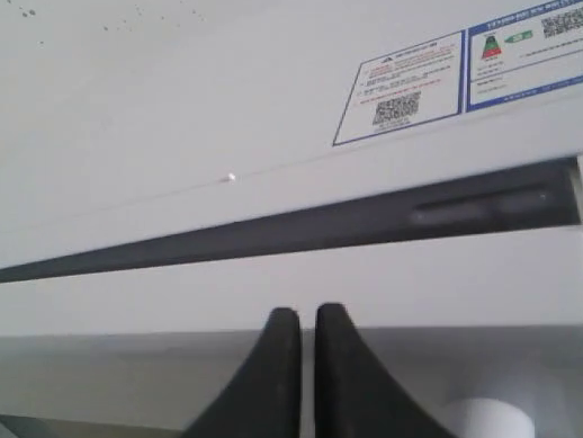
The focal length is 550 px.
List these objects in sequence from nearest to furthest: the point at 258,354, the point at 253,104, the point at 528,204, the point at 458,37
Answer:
1. the point at 258,354
2. the point at 528,204
3. the point at 458,37
4. the point at 253,104

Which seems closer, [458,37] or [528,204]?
[528,204]

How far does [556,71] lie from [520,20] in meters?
0.05

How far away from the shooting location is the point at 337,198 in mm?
164

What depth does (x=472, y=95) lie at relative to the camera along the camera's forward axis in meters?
0.18

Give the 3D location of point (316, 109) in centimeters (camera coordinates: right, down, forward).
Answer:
(1.0, -4.4, 22.1)

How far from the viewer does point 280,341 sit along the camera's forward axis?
0.323 ft

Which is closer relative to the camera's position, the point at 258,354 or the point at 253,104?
the point at 258,354

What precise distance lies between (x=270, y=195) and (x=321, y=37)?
142mm

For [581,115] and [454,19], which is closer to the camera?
[581,115]

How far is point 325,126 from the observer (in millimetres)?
205

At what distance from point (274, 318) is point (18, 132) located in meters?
0.57

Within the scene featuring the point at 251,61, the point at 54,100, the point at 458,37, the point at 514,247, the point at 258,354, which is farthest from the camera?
the point at 54,100

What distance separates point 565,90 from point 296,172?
85mm

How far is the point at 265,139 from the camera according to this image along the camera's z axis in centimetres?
22.0

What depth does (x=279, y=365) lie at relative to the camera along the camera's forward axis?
3.57 inches

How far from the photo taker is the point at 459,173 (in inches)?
5.80

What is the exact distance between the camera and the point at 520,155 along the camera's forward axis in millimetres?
142

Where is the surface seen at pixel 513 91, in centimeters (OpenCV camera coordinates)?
(6.7, -3.9, 16.6)

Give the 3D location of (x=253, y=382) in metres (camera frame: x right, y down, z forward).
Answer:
(-0.006, 0.025, 0.086)

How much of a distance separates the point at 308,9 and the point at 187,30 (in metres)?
0.15

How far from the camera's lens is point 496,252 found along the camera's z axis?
0.12 m

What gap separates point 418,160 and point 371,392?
0.09 m
